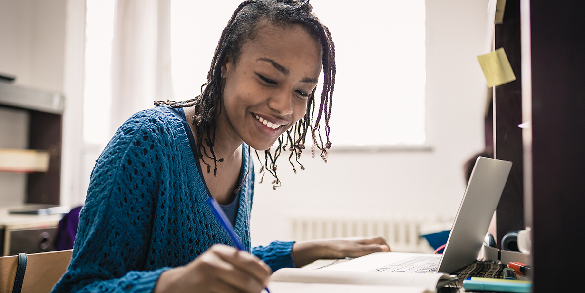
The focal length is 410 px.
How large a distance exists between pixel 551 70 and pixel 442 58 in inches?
90.6

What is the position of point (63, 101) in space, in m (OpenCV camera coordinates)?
(-1.52, -0.30, 2.75)

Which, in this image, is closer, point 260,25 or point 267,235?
point 260,25

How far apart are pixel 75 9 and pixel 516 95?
3.18 metres

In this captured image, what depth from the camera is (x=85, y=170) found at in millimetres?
3160

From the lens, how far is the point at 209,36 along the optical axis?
10.0 feet

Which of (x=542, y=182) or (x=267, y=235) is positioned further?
(x=267, y=235)

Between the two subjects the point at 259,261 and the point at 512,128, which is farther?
the point at 512,128

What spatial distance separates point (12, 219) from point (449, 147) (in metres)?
2.47

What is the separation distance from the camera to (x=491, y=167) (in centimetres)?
76

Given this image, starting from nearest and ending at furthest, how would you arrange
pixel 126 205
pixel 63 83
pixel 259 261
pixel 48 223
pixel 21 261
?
pixel 259 261, pixel 126 205, pixel 21 261, pixel 48 223, pixel 63 83

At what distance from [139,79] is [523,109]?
9.14 feet

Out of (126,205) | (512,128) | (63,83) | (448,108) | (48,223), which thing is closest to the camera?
(126,205)

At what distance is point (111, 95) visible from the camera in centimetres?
292

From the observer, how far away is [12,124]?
2.79 meters

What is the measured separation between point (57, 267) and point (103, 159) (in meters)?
0.33

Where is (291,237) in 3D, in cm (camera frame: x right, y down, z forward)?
(-1, 60, 272)

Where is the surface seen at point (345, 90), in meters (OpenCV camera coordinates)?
(0.36, -0.38, 2.79)

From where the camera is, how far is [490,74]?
92 centimetres

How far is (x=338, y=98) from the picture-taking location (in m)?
2.79

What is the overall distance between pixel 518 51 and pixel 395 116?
1.71 meters

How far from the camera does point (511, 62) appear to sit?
1.02 m

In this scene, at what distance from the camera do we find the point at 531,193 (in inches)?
18.3
